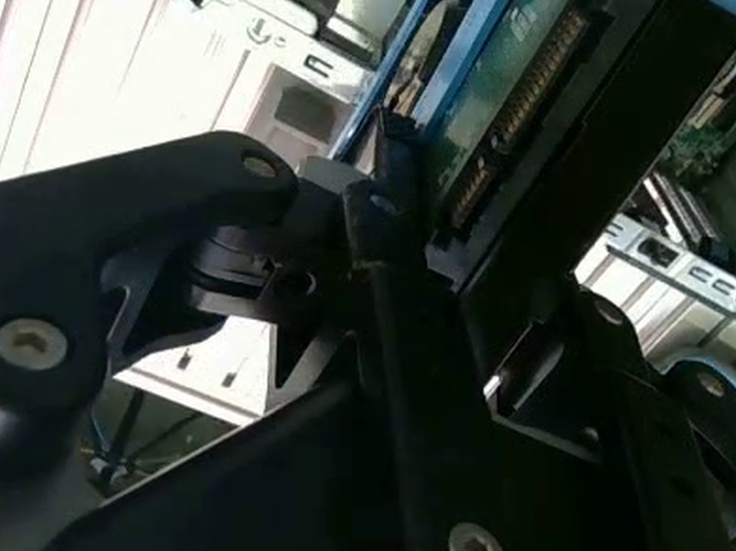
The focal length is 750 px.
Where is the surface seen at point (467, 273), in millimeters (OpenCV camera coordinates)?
(17, 0, 128)

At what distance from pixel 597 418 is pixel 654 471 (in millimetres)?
16

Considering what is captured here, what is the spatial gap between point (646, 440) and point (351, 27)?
247 millimetres

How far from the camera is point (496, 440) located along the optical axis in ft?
0.259

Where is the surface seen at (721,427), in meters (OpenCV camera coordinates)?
(0.053, 0.023, 0.109)

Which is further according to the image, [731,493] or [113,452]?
[113,452]

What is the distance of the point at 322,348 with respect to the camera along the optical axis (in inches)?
4.00

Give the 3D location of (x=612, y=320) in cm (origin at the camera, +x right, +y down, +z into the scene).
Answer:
(4.1, 0.8, 12.4)

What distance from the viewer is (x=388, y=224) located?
4.52 inches

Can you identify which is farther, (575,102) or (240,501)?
(575,102)

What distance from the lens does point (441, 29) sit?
176 mm

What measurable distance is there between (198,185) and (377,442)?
4.4 cm

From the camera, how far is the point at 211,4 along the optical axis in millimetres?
285

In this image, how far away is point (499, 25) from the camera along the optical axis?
0.142 m

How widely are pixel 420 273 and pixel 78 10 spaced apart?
439 millimetres

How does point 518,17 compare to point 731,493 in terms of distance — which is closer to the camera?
point 731,493

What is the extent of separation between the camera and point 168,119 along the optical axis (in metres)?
0.505

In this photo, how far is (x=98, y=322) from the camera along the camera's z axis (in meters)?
0.075

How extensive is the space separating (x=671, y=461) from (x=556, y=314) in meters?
0.043

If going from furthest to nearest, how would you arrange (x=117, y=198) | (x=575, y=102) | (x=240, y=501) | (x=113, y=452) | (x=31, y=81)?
(x=113, y=452)
(x=31, y=81)
(x=575, y=102)
(x=117, y=198)
(x=240, y=501)

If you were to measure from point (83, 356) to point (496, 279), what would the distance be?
74 millimetres

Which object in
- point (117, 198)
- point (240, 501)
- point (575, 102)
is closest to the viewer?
point (240, 501)

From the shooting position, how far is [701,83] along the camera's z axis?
0.353 feet
